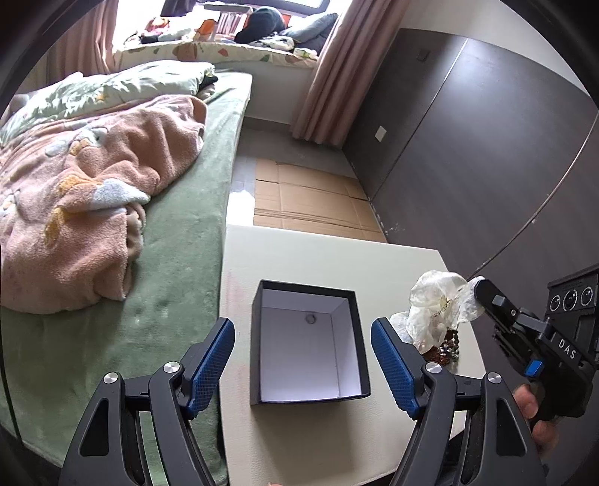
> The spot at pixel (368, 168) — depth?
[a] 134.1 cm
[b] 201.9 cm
a
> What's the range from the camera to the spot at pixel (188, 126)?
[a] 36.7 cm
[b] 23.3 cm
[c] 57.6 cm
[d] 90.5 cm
a
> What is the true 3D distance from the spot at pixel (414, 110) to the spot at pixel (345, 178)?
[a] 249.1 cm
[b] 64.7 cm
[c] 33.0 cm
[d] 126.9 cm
b
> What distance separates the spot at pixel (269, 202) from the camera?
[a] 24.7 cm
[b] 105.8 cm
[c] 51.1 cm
b
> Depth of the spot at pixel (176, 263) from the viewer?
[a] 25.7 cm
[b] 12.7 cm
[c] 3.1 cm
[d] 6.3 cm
a
